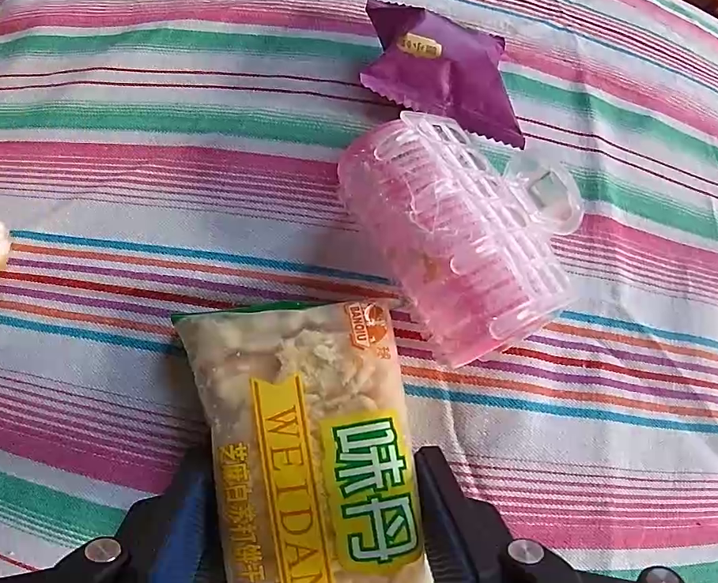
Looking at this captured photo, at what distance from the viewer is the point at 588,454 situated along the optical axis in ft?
0.416

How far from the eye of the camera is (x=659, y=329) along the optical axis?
14.5 centimetres

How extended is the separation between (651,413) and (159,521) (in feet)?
0.474

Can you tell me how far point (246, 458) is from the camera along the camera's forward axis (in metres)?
0.101

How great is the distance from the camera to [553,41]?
194 millimetres

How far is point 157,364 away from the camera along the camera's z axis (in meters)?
0.125

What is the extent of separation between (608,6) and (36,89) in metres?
0.293

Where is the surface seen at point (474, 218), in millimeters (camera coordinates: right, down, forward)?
(27, -18, 113)

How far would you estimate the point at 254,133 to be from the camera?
0.518ft

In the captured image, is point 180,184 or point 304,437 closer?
point 304,437

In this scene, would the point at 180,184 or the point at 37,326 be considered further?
the point at 180,184

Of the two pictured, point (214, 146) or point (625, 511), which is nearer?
point (625, 511)

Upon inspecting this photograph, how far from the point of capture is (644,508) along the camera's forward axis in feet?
0.398

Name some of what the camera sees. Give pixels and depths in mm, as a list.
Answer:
- snack packet (323,488): 99 mm
- pink roller (450,243): 112 mm
- striped cloth (244,38): 176 mm

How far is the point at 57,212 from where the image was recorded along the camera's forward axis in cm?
14.0

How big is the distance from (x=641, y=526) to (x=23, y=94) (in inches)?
11.10

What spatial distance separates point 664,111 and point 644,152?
1.51 inches

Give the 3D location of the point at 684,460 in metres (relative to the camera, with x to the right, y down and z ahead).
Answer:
(0.110, 0.053, 0.128)
